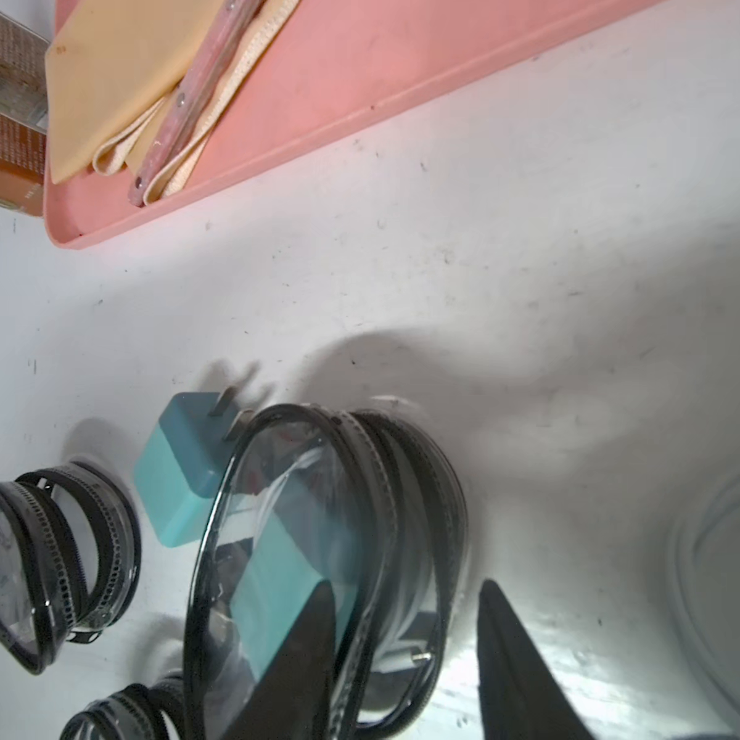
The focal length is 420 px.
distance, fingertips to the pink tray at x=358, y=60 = 17.5 cm
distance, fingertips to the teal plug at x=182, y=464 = 10.8 cm
